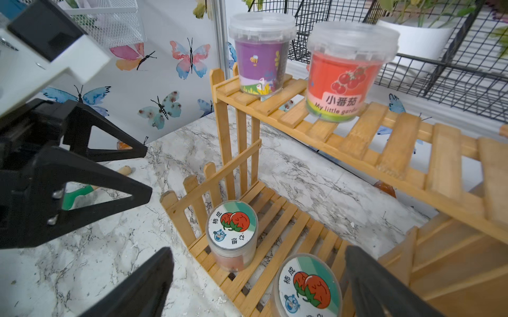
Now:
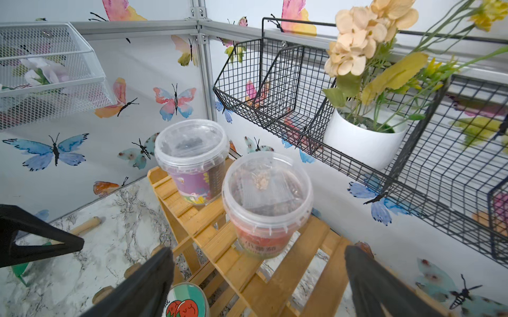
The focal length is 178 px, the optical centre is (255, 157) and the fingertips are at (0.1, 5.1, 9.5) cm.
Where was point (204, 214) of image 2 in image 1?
[270, 101]
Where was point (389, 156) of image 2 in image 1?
[439, 50]
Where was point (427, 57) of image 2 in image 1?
out of view
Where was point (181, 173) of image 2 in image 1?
[261, 43]
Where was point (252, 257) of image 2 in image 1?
[326, 122]
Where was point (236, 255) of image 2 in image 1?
[310, 124]
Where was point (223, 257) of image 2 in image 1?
[300, 124]
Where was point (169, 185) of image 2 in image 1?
[232, 84]
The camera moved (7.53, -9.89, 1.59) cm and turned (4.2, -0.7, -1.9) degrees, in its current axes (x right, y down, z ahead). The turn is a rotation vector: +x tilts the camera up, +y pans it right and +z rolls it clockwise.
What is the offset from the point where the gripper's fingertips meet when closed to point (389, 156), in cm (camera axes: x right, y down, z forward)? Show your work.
Same point in image 1: (439, 50)
Lens distortion: small, but non-square pixels can throw off triangulation
Estimated depth ≈ 23.0 cm
Right of the camera = (x - centre x) × depth / focal length = (389 - 255) × 23.0 / 178 = 17.3 cm
Down from the camera = (y - centre y) × depth / focal length = (156 - 157) × 23.0 / 178 = -0.1 cm
From the fingertips = (right, down, depth) - fingertips = (17.3, -0.1, 23.0) - (0.1, 5.1, 9.5) = (17.2, -5.2, 13.5) cm
Would closing now pinch that exact spot? no
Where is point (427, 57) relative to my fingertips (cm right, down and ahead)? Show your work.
Same point in image 1: out of view, so can't triangulate
Estimated depth ≈ 17.7 cm
Right of the camera ≈ 17.3 cm
Down from the camera ≈ -9.3 cm
From the fingertips = (right, down, depth) - fingertips = (17.3, -9.3, 17.7) - (0.1, 5.1, 9.5) = (17.2, -14.4, 8.2) cm
Would closing now pinch that exact spot? no
